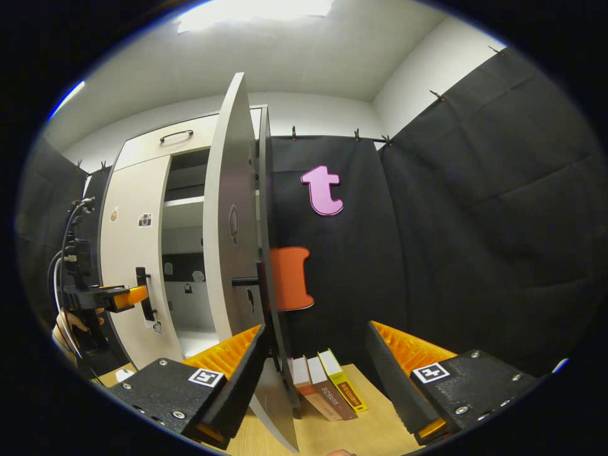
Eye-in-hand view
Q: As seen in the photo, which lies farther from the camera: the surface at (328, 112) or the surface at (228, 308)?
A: The surface at (328, 112).
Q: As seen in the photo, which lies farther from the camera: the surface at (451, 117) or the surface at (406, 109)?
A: The surface at (406, 109).
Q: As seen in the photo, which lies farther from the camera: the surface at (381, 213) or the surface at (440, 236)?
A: The surface at (381, 213).
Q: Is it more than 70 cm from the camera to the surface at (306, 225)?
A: Yes.
